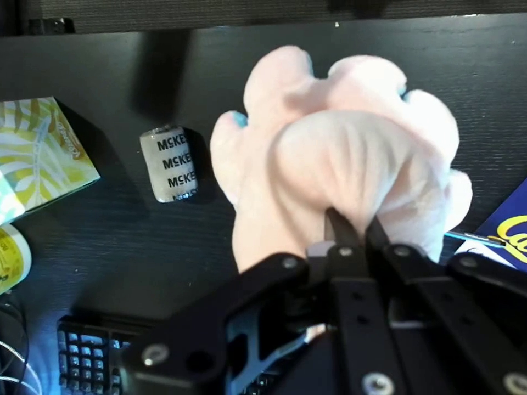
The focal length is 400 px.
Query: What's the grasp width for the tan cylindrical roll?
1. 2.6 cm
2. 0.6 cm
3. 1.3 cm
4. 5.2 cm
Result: 4
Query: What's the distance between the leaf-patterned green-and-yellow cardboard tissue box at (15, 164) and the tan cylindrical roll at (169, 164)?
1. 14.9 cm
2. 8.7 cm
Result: 1
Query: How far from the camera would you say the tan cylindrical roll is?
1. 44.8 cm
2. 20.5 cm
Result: 1
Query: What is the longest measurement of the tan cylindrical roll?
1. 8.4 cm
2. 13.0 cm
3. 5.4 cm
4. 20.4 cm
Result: 1
